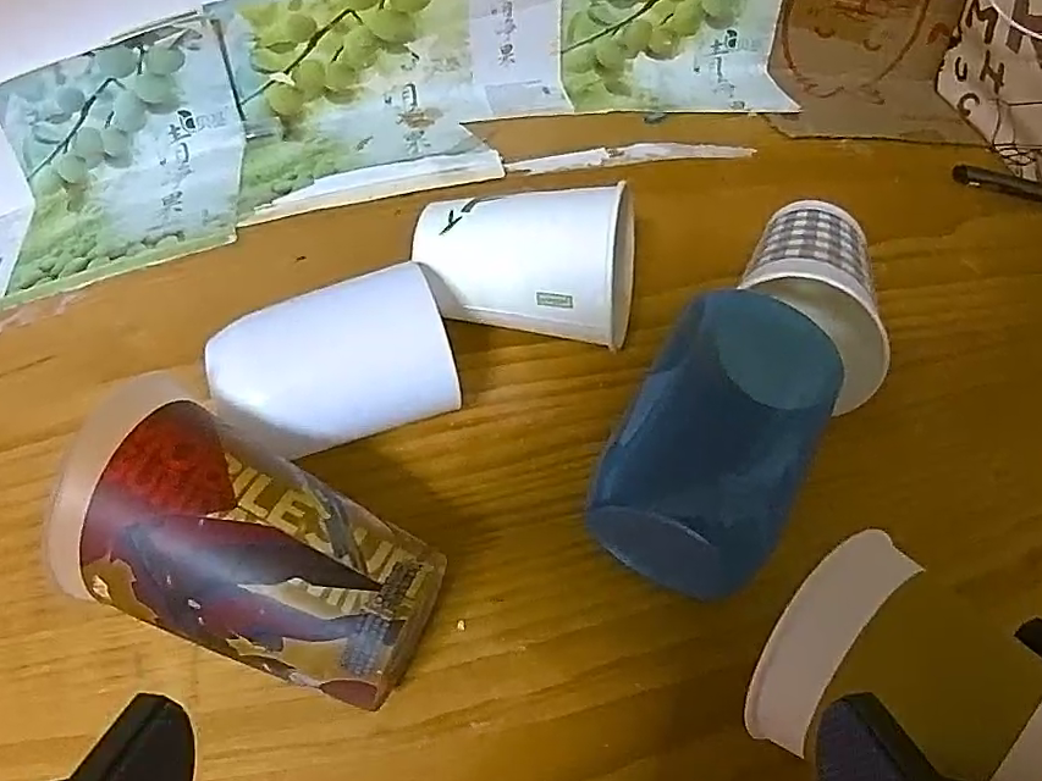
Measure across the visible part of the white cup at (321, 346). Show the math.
Physical size ≈ 5.8 cm
Endpoints: (306, 294), (350, 439)
Size in the image = sqrt((350 - 306)^2 + (439 - 294)^2) = 152 px
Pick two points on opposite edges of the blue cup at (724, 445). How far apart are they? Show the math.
Physical size ≈ 6.4 cm
Endpoints: (634, 400), (800, 483)
Size in the image = sqrt((800 - 634)^2 + (483 - 400)^2) = 186 px
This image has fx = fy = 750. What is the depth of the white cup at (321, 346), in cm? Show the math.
Distance = focal length * physical size / size in the image = 750 * 5.8 / 152 = 28.6 cm
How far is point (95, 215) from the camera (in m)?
0.402
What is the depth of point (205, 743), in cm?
24.0
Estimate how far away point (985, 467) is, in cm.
29.0
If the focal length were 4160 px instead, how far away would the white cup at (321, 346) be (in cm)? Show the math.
Distance = focal length * physical size / size in the image = 4160 * 5.8 / 152 = 158.7 cm
